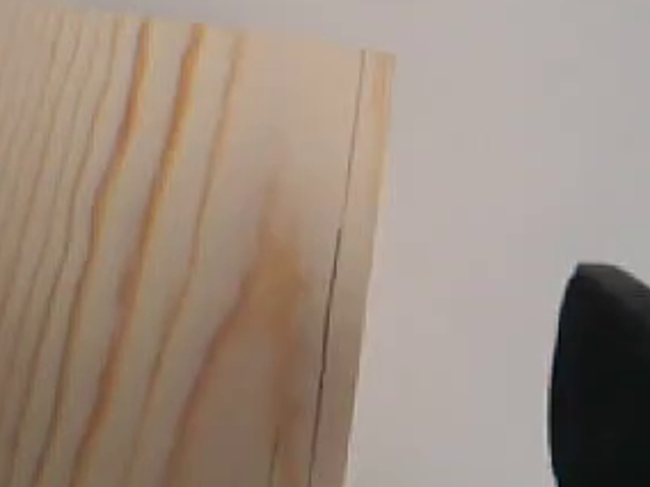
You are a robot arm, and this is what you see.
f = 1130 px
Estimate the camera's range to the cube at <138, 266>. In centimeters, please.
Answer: 16.6
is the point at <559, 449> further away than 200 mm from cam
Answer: No.
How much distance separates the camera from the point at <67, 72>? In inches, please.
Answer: 6.7
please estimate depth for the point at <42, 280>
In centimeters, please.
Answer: 16.5
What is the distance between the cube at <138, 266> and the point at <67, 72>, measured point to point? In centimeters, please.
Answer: 3.3
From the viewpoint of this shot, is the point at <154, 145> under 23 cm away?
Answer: Yes.
